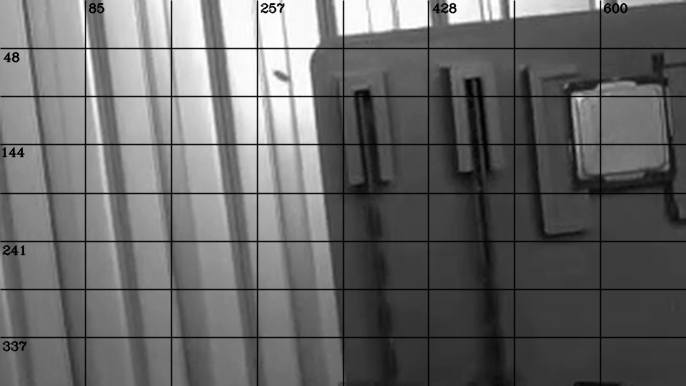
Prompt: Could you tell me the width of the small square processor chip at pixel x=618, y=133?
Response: I'd estimate 3.2 centimeters.

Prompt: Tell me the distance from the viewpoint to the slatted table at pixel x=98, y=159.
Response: Looks like 30.4 centimeters.

